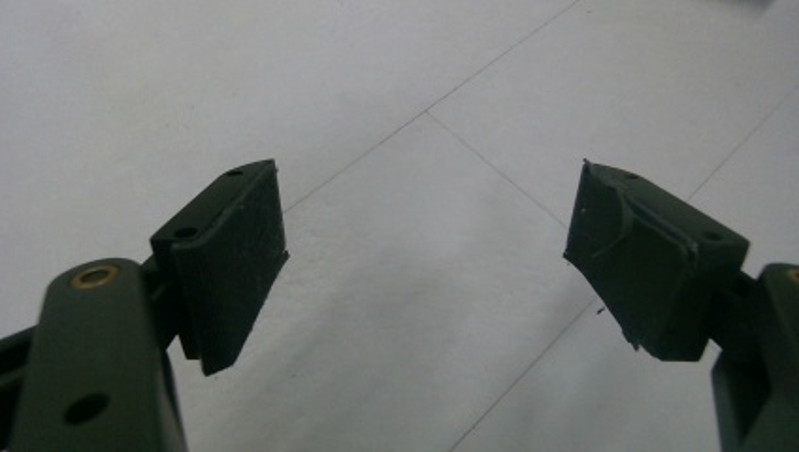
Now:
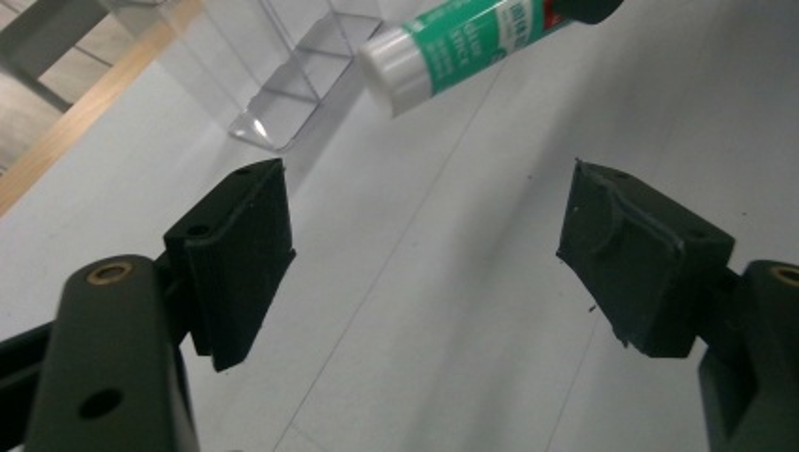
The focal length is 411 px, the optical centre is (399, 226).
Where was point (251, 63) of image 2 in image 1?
out of view
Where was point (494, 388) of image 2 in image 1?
[648, 137]
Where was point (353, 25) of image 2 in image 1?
out of view
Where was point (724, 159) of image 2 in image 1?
out of view
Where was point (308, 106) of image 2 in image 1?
out of view
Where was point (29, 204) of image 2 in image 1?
out of view
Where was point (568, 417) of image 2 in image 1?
[720, 175]
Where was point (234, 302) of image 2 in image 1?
on the gripper
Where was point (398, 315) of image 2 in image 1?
[556, 59]
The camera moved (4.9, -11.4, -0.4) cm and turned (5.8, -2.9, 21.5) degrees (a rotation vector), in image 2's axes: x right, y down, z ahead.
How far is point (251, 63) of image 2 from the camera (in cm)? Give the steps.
Same point in image 1: out of view, so can't triangulate
Estimated depth ≈ 21.1 cm
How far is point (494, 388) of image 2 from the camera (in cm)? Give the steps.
Same point in image 1: (648, 137)
Lens distortion: small
Corrected for the turn = (648, 137) rotated by (-5.8, 2.9, -21.5) degrees = (626, 88)
Shift in y = 88 - 388 = -300 px
Pixels from centre = 88 - 226 = -138 px
Depth = (focal length * move down - pixels from centre * move ahead) / shift = (411 * (-11.4) - (-138) * (-0.4)) / (-300) = (-4685.4 - 55.2) / (-300) = -4740.6 / (-300) = 15.8 cm
